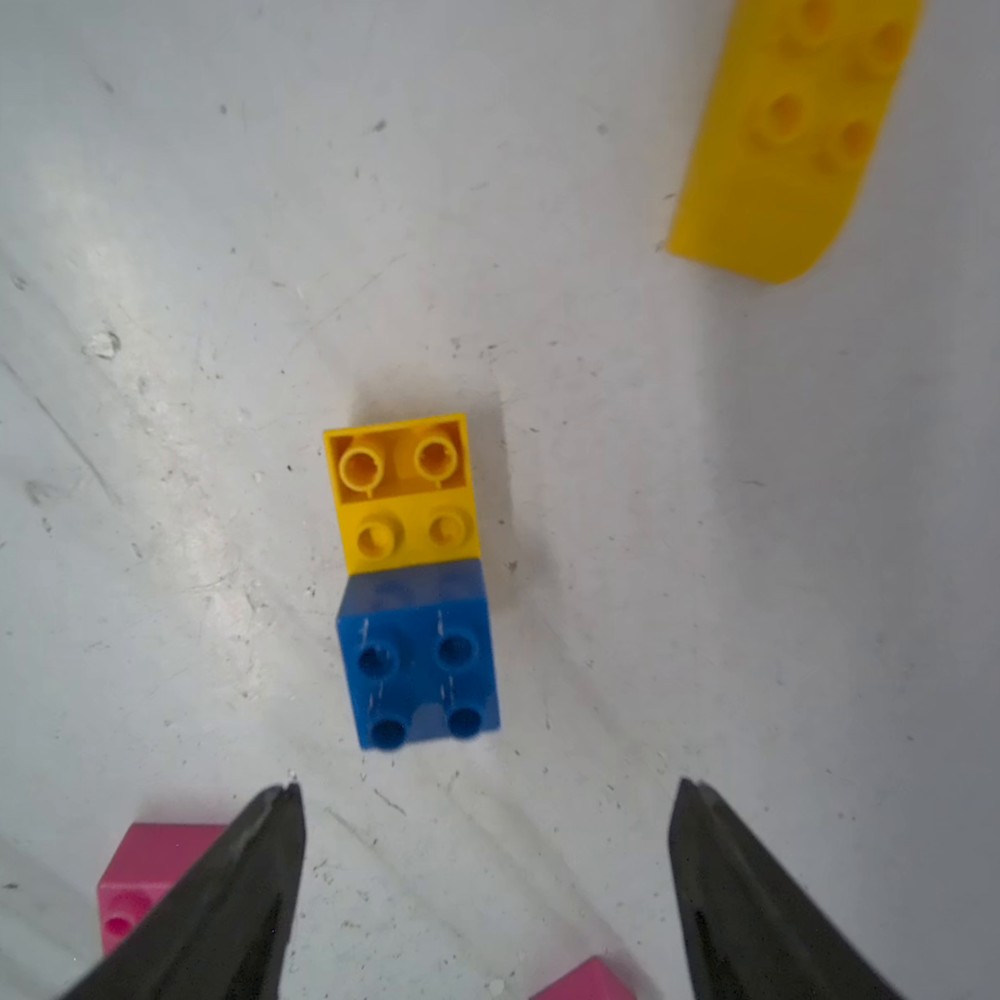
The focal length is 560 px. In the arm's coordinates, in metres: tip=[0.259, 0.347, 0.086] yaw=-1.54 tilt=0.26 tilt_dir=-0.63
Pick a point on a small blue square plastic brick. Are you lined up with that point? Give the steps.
Small blue square plastic brick: pixel (412, 616)
Where the gripper would land: (470, 724)
Gap right in the picture ≈ -0.011 m
Gap up in the picture ≈ 0.023 m
Picture right, in the arm's axes = (cos(yaw), sin(yaw)) = (cos(-1.54), sin(-1.54)) = (0.031, -1.000)
Picture up, in the arm's axes = (-sin(yaw), cos(yaw)) = (1.000, 0.031)
Move = gap right × picture right + gap up × picture up = -0.011 × (0.031, -1.000) + 0.023 × (1.000, 0.031) = (0.023, 0.012) m
Target = tip + move = (0.259, 0.347) + (0.023, 0.012) = (0.282, 0.359) m
Length of the move = √(0.023² + 0.012²) = 0.026 m
Lined up (within 0.02 m)? 0.026 ≥ 0.02, so no
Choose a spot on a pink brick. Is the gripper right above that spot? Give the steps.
Pink brick: pixel (156, 852)
Where the gripper would land: (470, 724)
Gap right in the picture ≈ -0.085 m
Gap up in the picture ≈ -0.058 m
Picture right, in the arm's axes = (cos(yaw), sin(yaw)) = (cos(-1.54), sin(-1.54)) = (0.031, -1.000)
Picture up, in the arm's axes = (-sin(yaw), cos(yaw)) = (1.000, 0.031)
Move = gap right × picture right + gap up × picture up = -0.085 × (0.031, -1.000) + (-0.058) × (1.000, 0.031) = (-0.061, 0.083) m
Target = tip + move = (0.259, 0.347) + (-0.061, 0.083) = (0.198, 0.430) m
Length of the move = √((-0.061)² + 0.083²) = 0.103 m
Lined up (within 0.02 m)? 0.103 ≥ 0.02, so no
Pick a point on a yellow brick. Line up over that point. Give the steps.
Yellow brick: pixel (401, 467)
Where the gripper would land: (470, 724)
Gap right in the picture ≈ -0.013 m
Gap up in the picture ≈ 0.047 m
Picture right, in the arm's axes = (cos(yaw), sin(yaw)) = (cos(-1.54), sin(-1.54)) = (0.031, -1.000)
Picture up, in the arm's axes = (-sin(yaw), cos(yaw)) = (1.000, 0.031)
Move = gap right × picture right + gap up × picture up = -0.013 × (0.031, -1.000) + 0.047 × (1.000, 0.031) = (0.047, 0.014) m
Target = tip + move = (0.259, 0.347) + (0.047, 0.014) = (0.306, 0.361) m
Length of the move = √(0.047² + 0.014²) = 0.049 m
Lined up before the move (within 0.02 m)? 0.049 ≥ 0.02, so no
